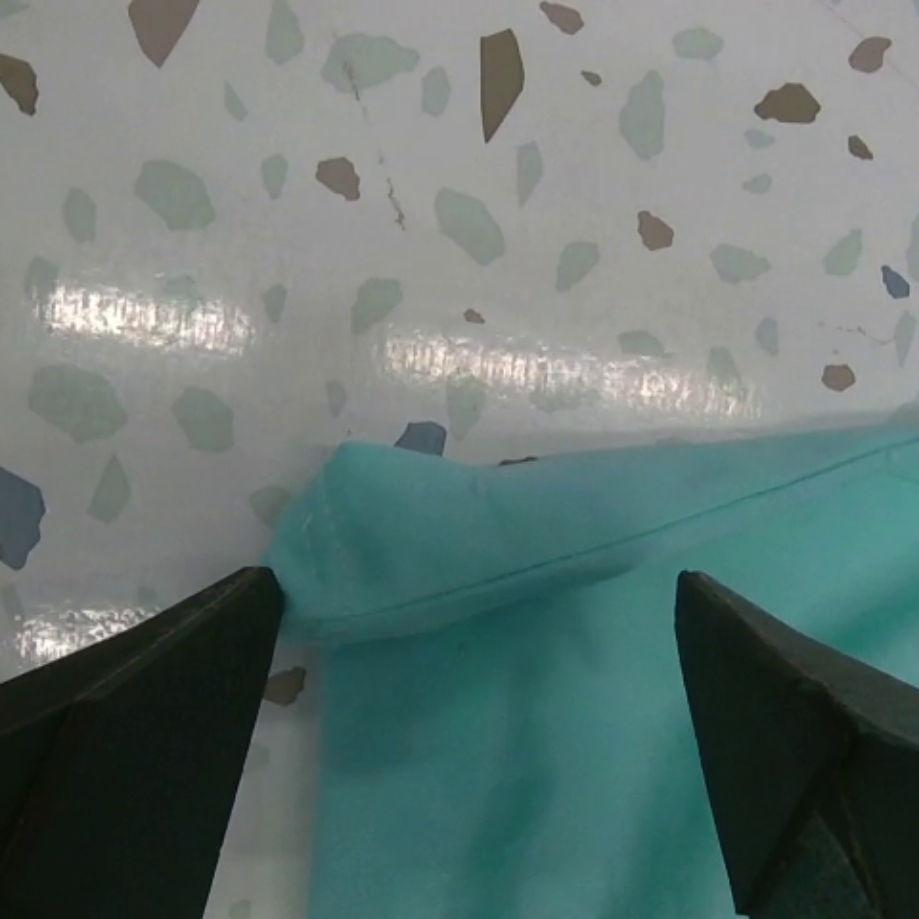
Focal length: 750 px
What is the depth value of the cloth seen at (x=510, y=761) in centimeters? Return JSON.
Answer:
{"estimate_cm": 18.2}
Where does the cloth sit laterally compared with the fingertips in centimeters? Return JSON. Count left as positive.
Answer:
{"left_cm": -0.7}
